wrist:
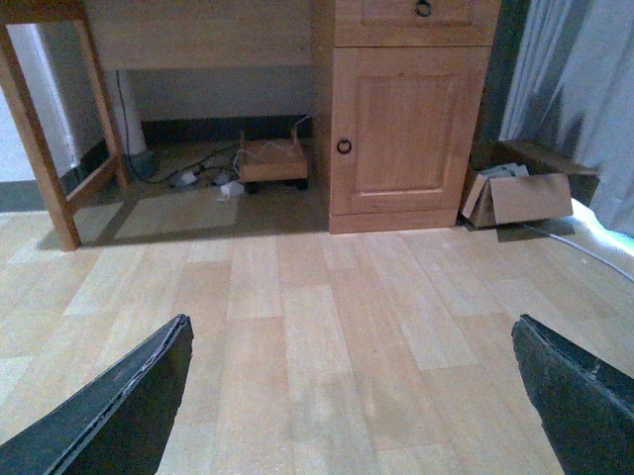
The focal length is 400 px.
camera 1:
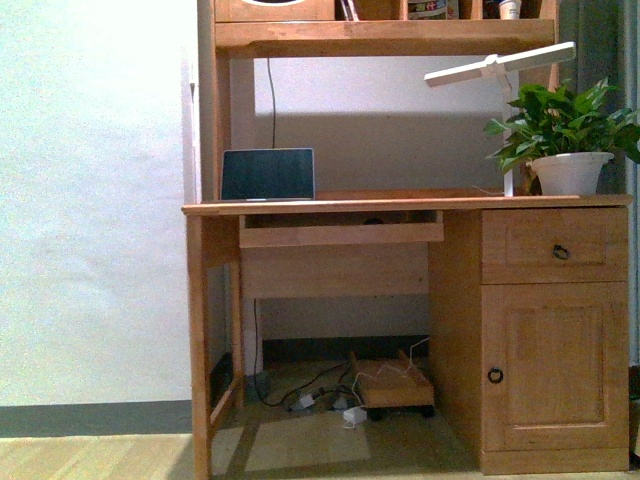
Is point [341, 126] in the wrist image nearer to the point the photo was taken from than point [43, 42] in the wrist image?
yep
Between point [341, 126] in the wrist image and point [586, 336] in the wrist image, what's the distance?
0.76 m
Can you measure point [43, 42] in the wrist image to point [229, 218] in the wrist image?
0.82 m
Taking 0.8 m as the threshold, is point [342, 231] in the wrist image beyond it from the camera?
yep
